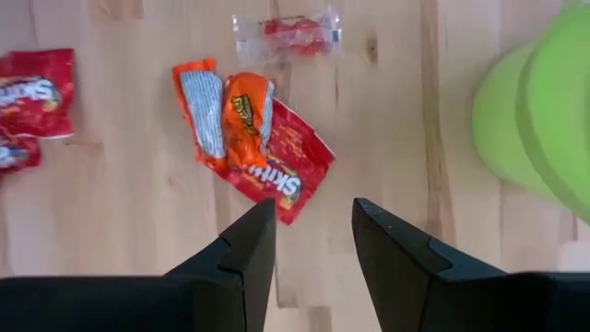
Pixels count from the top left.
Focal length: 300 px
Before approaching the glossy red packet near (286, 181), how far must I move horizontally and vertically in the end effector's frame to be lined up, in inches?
left: 0.6 inches / down: 1.4 inches
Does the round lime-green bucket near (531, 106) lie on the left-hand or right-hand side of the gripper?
right
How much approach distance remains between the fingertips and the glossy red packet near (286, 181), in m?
roughly 0.111 meters
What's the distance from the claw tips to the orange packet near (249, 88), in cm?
roughly 13.2 centimeters
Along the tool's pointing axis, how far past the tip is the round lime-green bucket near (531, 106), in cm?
roughly 4.5 centimeters
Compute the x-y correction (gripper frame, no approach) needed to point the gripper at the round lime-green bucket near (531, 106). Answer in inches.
right: 4.0 inches / up: 1.3 inches
